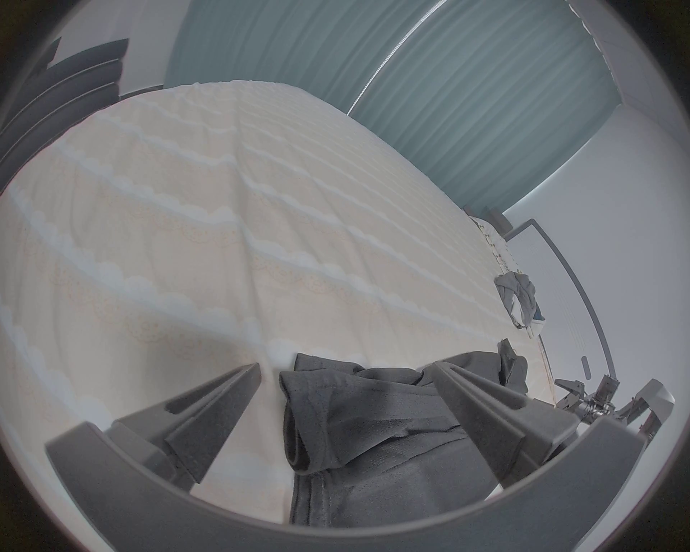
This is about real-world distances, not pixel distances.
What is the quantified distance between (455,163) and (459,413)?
1.769 meters

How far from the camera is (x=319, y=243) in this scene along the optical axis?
18.0cm

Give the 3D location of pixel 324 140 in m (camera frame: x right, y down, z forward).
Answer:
(-0.044, -0.305, 0.361)

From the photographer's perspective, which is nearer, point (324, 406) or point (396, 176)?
point (324, 406)

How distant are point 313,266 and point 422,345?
5.72 inches

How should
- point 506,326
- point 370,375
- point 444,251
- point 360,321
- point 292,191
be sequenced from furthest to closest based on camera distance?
point 506,326
point 444,251
point 292,191
point 360,321
point 370,375

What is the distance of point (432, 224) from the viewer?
45.7cm

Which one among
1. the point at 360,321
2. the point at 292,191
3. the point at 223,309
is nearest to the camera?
the point at 223,309

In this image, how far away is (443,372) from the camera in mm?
77

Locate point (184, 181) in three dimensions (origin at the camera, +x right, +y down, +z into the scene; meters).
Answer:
(-0.140, -0.083, 0.121)

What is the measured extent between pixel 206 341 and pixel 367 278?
0.150 m

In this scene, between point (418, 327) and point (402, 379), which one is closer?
point (402, 379)

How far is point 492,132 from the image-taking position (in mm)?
970

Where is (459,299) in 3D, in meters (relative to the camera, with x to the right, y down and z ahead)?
(0.215, 0.043, 0.315)

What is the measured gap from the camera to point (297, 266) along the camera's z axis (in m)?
0.149

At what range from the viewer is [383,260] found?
0.228 m

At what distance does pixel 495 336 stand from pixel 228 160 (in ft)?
1.923

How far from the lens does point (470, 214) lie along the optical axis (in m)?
1.515

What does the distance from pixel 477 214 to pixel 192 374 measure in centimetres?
223.2

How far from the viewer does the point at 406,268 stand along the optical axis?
0.254 m

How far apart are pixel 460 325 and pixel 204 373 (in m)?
0.325

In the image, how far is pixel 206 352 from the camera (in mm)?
83

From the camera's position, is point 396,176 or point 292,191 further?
point 396,176
